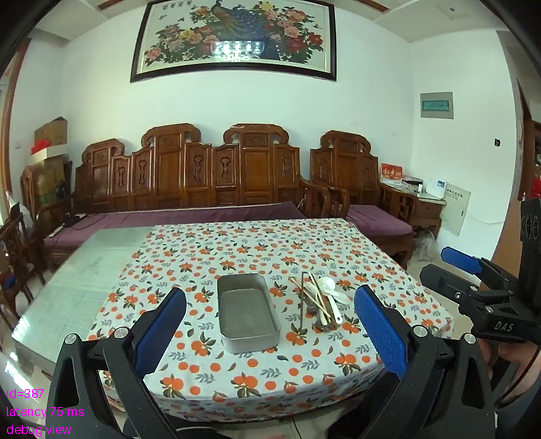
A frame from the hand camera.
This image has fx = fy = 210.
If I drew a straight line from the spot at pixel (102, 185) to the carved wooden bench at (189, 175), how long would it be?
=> 0.87m
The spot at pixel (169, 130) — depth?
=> 1.38m
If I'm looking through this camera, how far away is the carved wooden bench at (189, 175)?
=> 1.51m
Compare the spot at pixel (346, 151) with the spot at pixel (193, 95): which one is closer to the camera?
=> the spot at pixel (193, 95)
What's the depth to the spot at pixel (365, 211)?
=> 1.52m
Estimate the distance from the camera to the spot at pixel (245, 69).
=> 1.32m
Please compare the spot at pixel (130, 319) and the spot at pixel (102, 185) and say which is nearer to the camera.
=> the spot at pixel (130, 319)
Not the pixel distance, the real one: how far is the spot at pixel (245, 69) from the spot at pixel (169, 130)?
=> 0.80m
